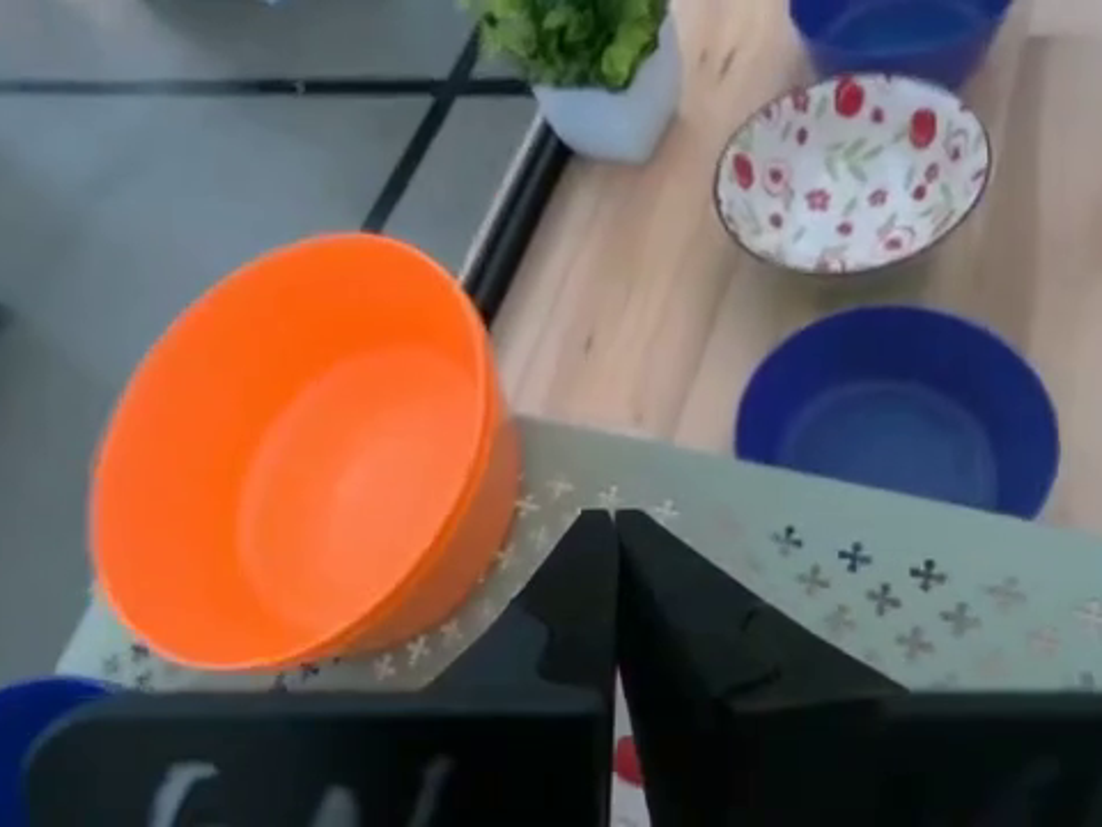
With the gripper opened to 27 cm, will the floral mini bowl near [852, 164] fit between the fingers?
Yes.
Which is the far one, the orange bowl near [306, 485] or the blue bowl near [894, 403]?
The blue bowl.
